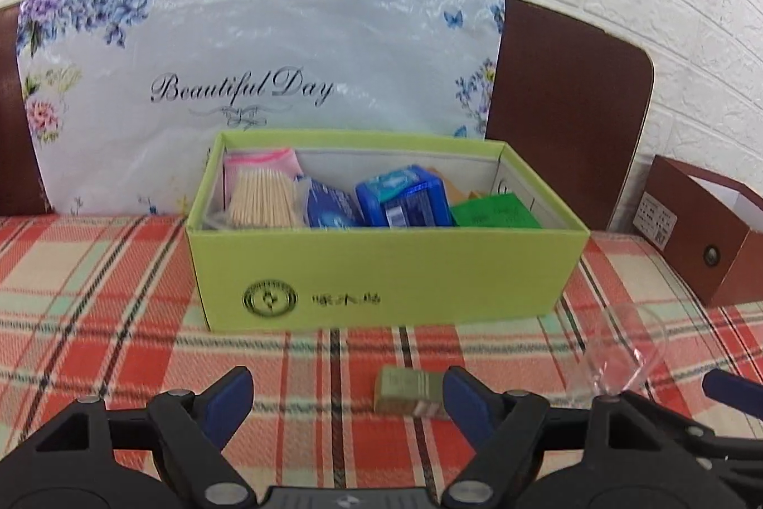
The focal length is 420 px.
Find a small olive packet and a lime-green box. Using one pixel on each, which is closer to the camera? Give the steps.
Small olive packet: pixel (409, 388), depth ~ 23.6 cm
Lime-green box: pixel (387, 268), depth ~ 26.2 cm
Depths: 23.6 < 26.2
Closer: small olive packet
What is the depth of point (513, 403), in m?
0.098
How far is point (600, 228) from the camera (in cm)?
46.2
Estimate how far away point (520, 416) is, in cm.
8.6
